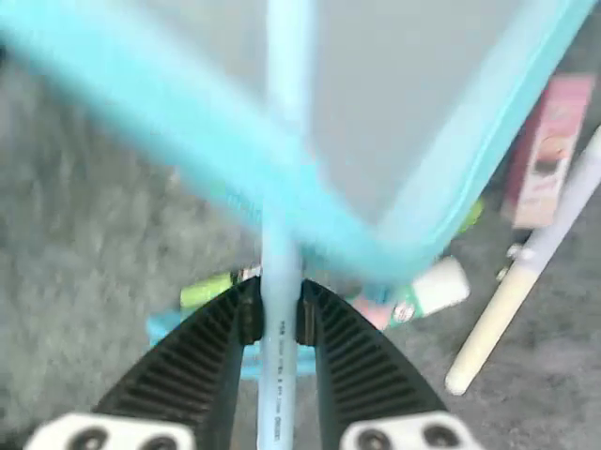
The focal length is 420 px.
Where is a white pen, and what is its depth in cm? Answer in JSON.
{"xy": [521, 282], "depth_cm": 20.0}
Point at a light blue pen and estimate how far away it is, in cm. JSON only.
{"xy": [280, 267], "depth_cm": 12.9}
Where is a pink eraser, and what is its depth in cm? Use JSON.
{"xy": [549, 141], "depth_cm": 17.5}
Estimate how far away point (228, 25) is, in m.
0.165
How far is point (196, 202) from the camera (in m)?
0.193
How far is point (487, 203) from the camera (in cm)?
19.5
